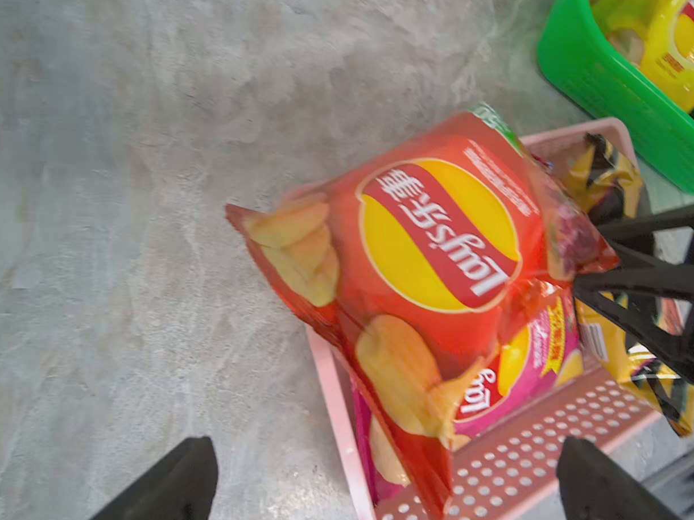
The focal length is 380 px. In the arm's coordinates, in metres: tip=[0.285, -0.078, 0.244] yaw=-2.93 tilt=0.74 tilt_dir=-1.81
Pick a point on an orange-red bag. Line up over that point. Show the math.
Orange-red bag: at (417, 255)
Where the gripper would land: (283, 353)
Offset right in the picture: about 0.037 m
Offset up in the picture: about 0.055 m
Picture right, in the arm's axes = (cos(yaw), sin(yaw)) = (cos(-2.93), sin(-2.93)) = (-0.978, -0.210)
Picture up, in the arm's axes = (-sin(yaw), cos(yaw)) = (0.210, -0.978)
Move = offset right * picture right + offset up * picture up = 0.037 * (-0.978, -0.210) + 0.055 * (0.210, -0.978) = (-0.025, -0.062) m
Target = tip + move = (0.285, -0.078) + (-0.025, -0.062) = (0.260, -0.140) m
Distance to move = sqrt((-0.025)^2 + (-0.062)^2) = 0.067 m
Lined up to begin with (within 0.02 m)? 0.067 >= 0.02, so no
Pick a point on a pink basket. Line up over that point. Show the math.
Pink basket: at (504, 478)
Where the gripper would land: (283, 353)
Offset right in the picture: about 0.161 m
Offset up in the picture: about -0.087 m
Picture right, in the arm's axes = (cos(yaw), sin(yaw)) = (cos(-2.93), sin(-2.93)) = (-0.978, -0.210)
Picture up, in the arm's axes = (-sin(yaw), cos(yaw)) = (0.210, -0.978)
Move = offset right * picture right + offset up * picture up = 0.161 * (-0.978, -0.210) + (-0.087) * (0.210, -0.978) = (-0.176, 0.051) m
Target = tip + move = (0.285, -0.078) + (-0.176, 0.051) = (0.109, -0.027) m
Distance to move = sqrt((-0.176)^2 + 0.051^2) = 0.183 m
Lined up to begin with (within 0.02 m)? 0.183 >= 0.02, so no
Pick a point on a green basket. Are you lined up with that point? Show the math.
Green basket: at (587, 70)
Where the gripper would land: (283, 353)
Offset right in the picture: about 0.283 m
Offset up in the picture: about 0.257 m
Picture right, in the arm's axes = (cos(yaw), sin(yaw)) = (cos(-2.93), sin(-2.93)) = (-0.978, -0.210)
Picture up, in the arm's axes = (-sin(yaw), cos(yaw)) = (0.210, -0.978)
Move = offset right * picture right + offset up * picture up = 0.283 * (-0.978, -0.210) + 0.257 * (0.210, -0.978) = (-0.223, -0.311) m
Target = tip + move = (0.285, -0.078) + (-0.223, -0.311) = (0.062, -0.389) m
Distance to move = sqrt((-0.223)^2 + (-0.311)^2) = 0.383 m
Lined up (within 0.02 m)? 0.383 >= 0.02, so no
